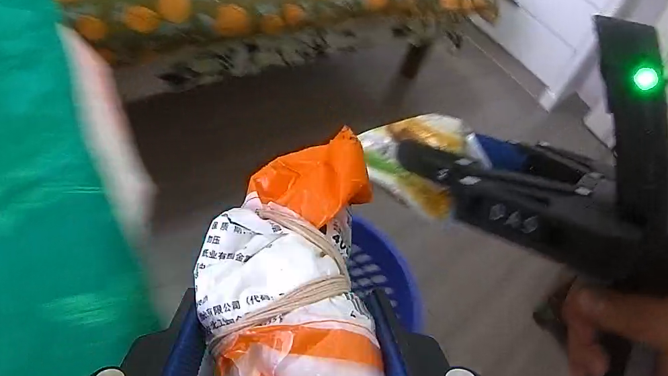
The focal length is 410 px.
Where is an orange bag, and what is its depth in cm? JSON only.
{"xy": [294, 346], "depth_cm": 9.2}
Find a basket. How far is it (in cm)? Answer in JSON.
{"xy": [376, 267], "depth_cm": 51.5}
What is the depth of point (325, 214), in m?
0.120
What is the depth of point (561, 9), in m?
1.255
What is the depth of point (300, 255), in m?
0.108
